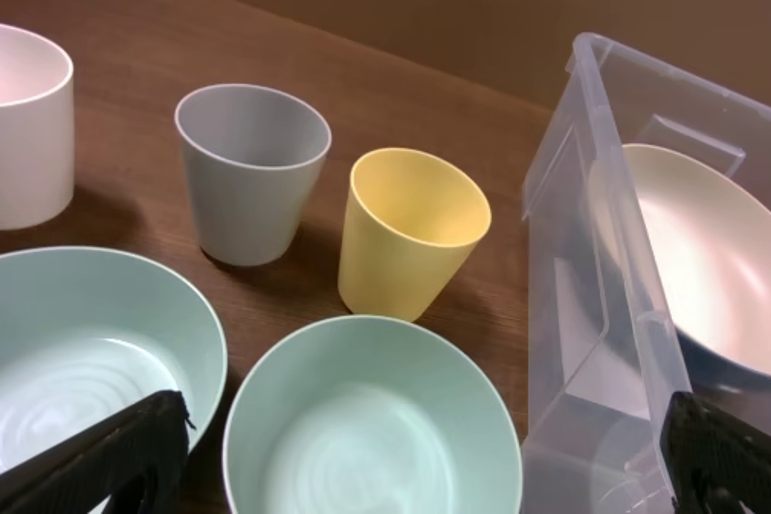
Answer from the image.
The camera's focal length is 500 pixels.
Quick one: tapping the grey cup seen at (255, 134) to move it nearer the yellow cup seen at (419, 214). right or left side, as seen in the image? left
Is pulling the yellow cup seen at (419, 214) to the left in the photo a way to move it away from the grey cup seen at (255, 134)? no
